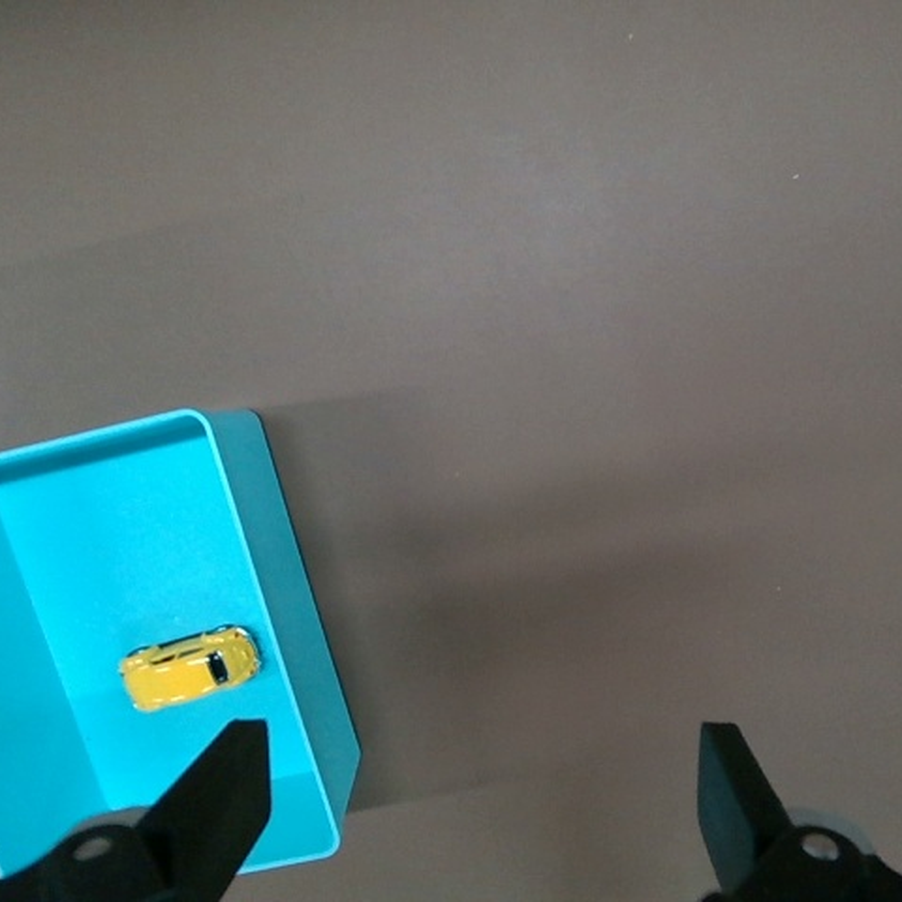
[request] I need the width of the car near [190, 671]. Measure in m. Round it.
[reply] 0.05 m
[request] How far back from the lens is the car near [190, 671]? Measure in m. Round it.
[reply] 0.55 m
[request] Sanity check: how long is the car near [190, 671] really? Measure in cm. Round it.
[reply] 10 cm
